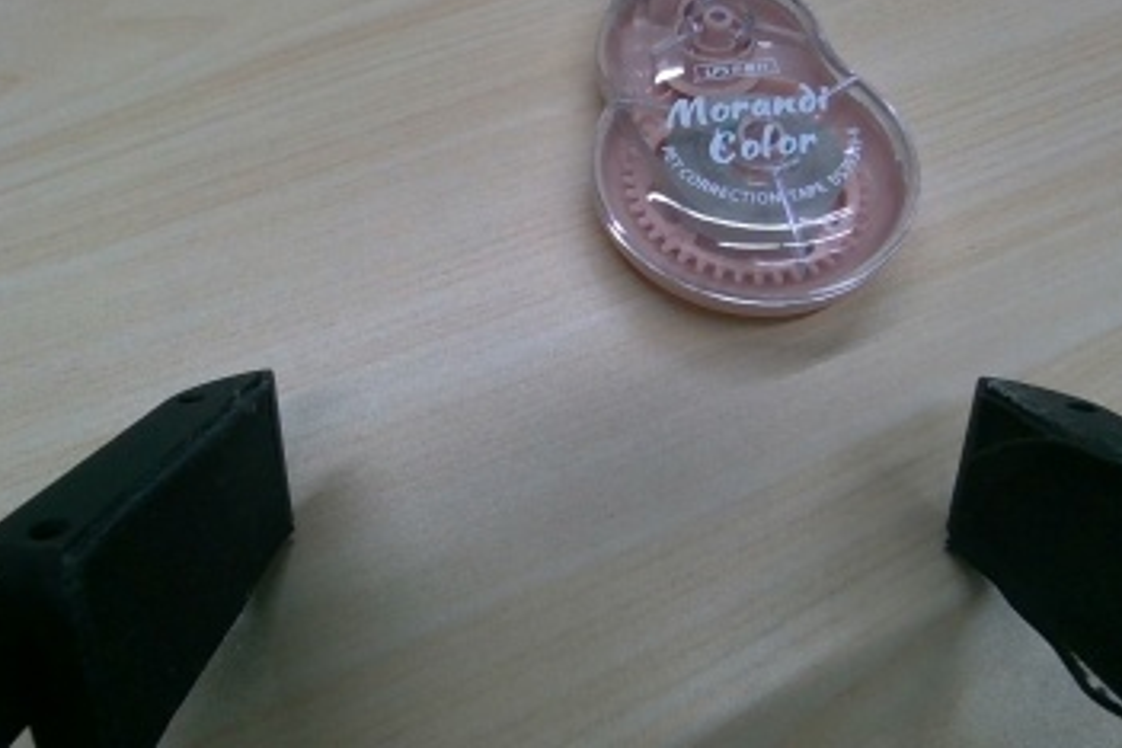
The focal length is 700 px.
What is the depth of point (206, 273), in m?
0.115
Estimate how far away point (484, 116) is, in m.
0.130
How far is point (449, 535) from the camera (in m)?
0.095
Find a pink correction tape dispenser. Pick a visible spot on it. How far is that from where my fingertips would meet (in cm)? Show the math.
Where the fingertips would meet: pixel (615, 410), depth: about 11.4 cm
Pink correction tape dispenser: pixel (755, 164), depth: about 10.3 cm
Forward = object depth - fingertip depth = 10.3 - 11.4 = -1.1 cm
Right of the fingertips: about 2.0 cm
Down from the fingertips: about -3.7 cm
Distance = sqrt(forward^2 + right^2 + down^2) = sqrt((-1.1)^2 + 2.0^2 + (-3.7)^2) = 4.3 cm
